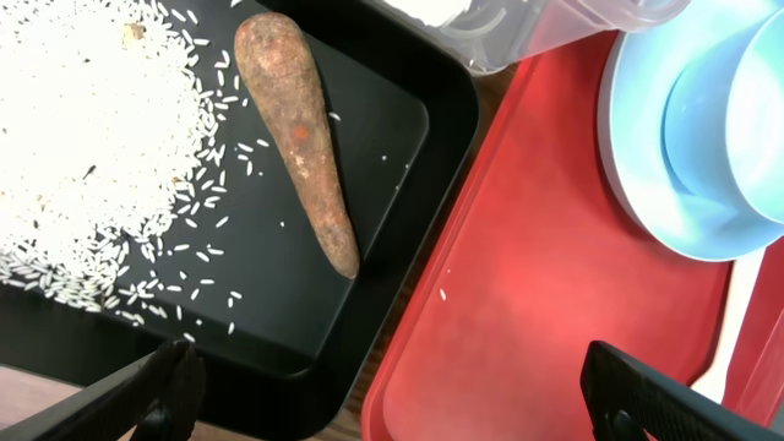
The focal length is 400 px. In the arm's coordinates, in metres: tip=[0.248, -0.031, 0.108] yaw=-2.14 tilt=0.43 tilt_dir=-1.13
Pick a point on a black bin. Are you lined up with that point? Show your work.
Black bin: at (392, 136)
Where the gripper would land: (338, 269)
Gap right in the picture: about 0.029 m
Gap up in the picture: about 0.067 m
Picture right, in the arm's axes = (cos(yaw), sin(yaw)) = (cos(-2.14), sin(-2.14)) = (-0.539, -0.842)
Picture up, in the arm's axes = (-sin(yaw), cos(yaw)) = (0.842, -0.539)
Move = gap right * picture right + gap up * picture up = 0.029 * (-0.539, -0.842) + 0.067 * (0.842, -0.539) = (0.041, -0.061) m
New position = tip + move = (0.248, -0.031) + (0.041, -0.061) = (0.289, -0.092) m
Distance to move = sqrt(0.041^2 + (-0.061)^2) = 0.073 m
Lined up (within 0.02 m)? 0.073 >= 0.02, so no
